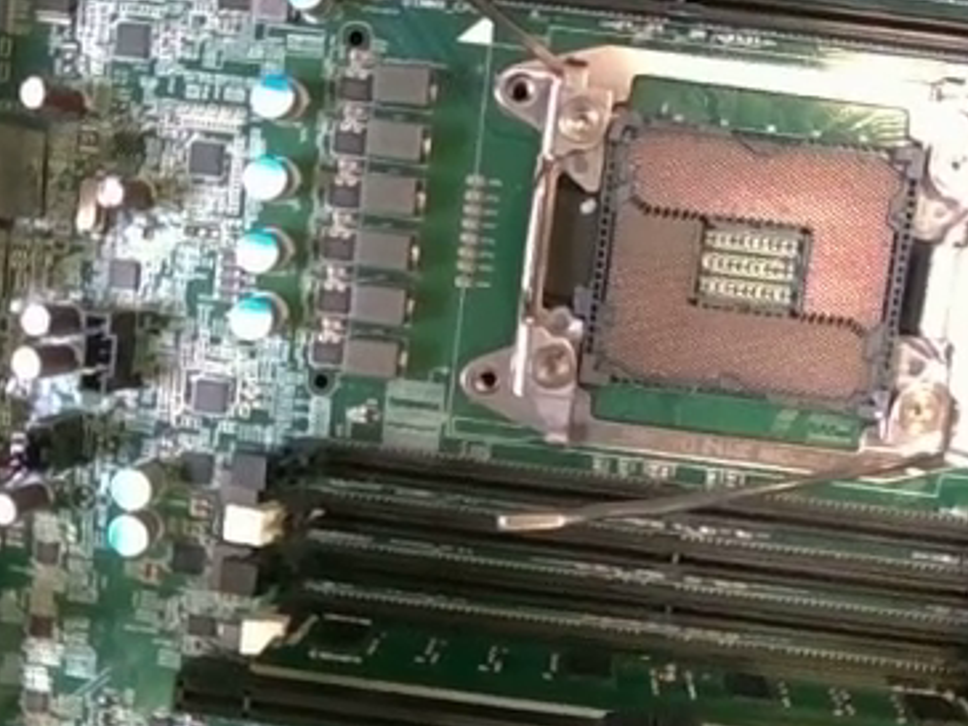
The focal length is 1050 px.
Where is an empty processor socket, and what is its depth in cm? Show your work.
Location: (751, 264)
Endpoints: (596, 249), (903, 282)
Apparent size = √((903 − 596)² + (282 − 249)²) = 309 px
Physical size ≈ 5.9 cm
Distance from the camera = focal length × physical size ÷ apparent size = 1050 × 5.9 ÷ 309 = 20.0 cm
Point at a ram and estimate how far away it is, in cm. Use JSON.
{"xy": [857, 706], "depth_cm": 19.3}
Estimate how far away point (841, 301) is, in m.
0.200
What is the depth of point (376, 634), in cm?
19.7
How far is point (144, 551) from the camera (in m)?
0.211
